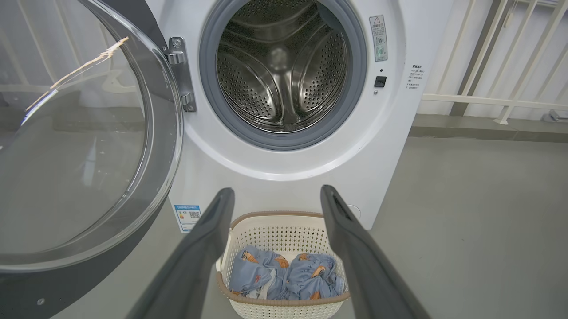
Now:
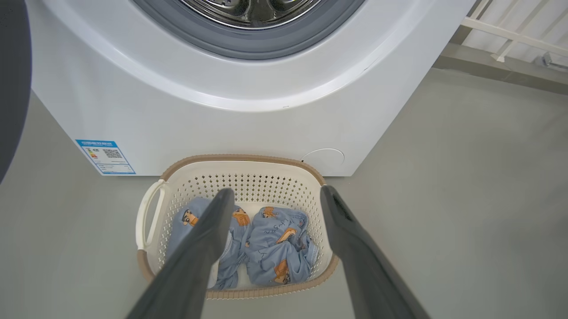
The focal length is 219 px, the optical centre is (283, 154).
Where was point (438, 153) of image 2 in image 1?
[452, 209]
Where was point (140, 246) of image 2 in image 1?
[218, 269]
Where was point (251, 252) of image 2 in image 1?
[291, 285]
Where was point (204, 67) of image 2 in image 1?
[260, 155]
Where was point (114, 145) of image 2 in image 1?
[198, 208]
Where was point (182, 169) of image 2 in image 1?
[241, 222]
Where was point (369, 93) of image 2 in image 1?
[366, 163]
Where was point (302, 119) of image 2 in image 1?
[323, 183]
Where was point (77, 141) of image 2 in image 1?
[175, 206]
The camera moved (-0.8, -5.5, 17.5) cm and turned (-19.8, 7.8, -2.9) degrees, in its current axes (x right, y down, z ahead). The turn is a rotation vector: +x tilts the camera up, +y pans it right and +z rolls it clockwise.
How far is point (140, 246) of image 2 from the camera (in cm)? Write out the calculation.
Match in image 1: (218, 269)
Lens distortion: small
Without the rotation = (218, 269) rotated by (19.8, -7.8, 2.9) degrees = (189, 184)
Disparity in y = 184 − 246 = -62 px
Pixels from centre = 184 − 154 = 30 px
Depth = (focal length × move down − pixels from centre × move ahead) / disparity = (219 × (-5.5) − 30 × 17.5) / (-62) = (-1204.5 − 525) / (-62) = -1729.5 / (-62) = 27.9 cm
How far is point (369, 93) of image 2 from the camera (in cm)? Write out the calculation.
Match in image 1: (366, 163)
Lens distortion: small
Without the rotation = (366, 163) rotated by (19.8, -7.8, 2.9) degrees = (337, 90)
Disparity in x = 337 − 369 = -32 px
Pixels from centre = 337 − 283 = 54 px
Depth = (focal length × move right − pixels from centre × move ahead) / disparity = (219 × (-0.8) − 54 × 17.5) / (-32) = (-175.2 − 945) / (-32) = -1120.2 / (-32) = 35.0 cm
